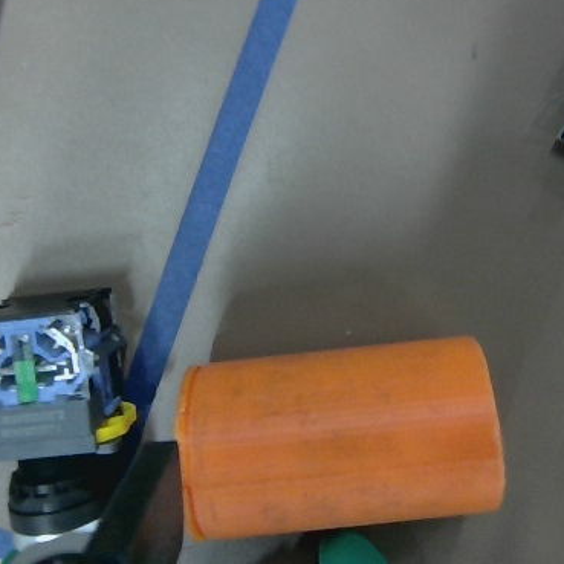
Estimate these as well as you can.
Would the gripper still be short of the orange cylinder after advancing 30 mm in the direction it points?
no

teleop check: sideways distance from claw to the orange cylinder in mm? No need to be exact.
left: 7 mm

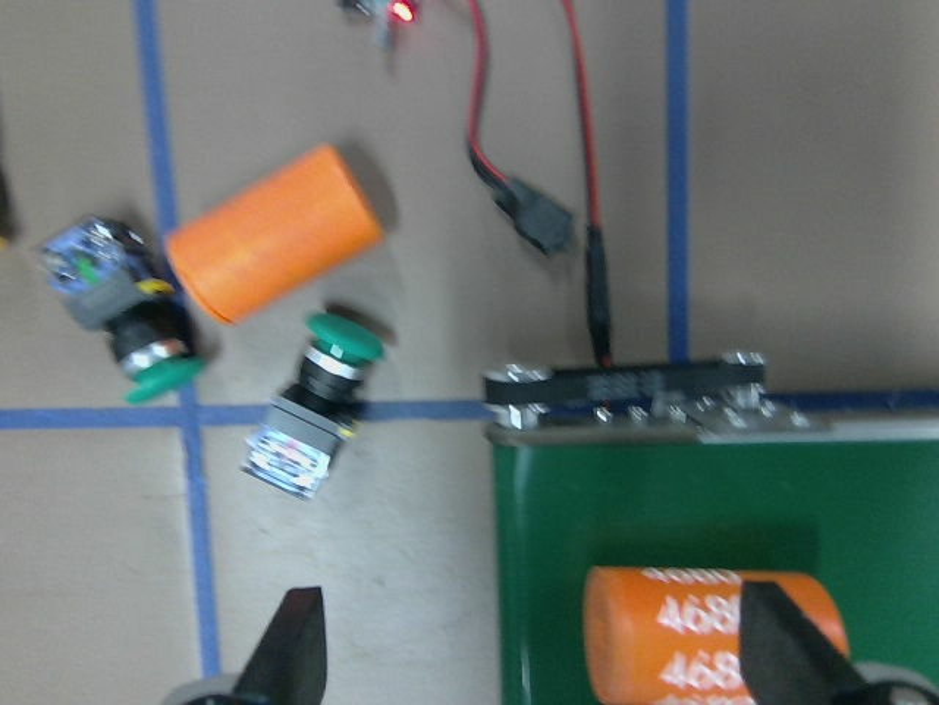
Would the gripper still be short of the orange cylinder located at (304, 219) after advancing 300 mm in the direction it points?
no

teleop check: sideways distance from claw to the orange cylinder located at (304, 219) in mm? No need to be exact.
left: 82 mm

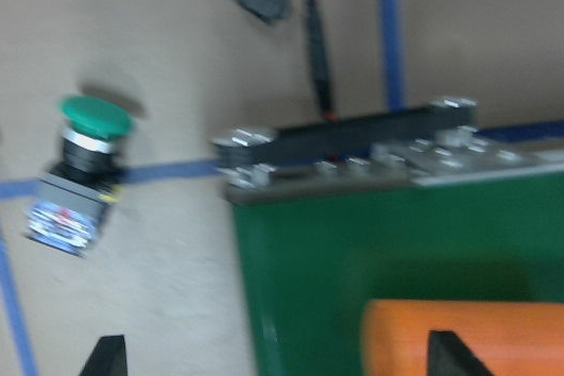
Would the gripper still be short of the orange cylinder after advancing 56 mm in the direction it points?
no

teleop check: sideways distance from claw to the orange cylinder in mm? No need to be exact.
right: 96 mm

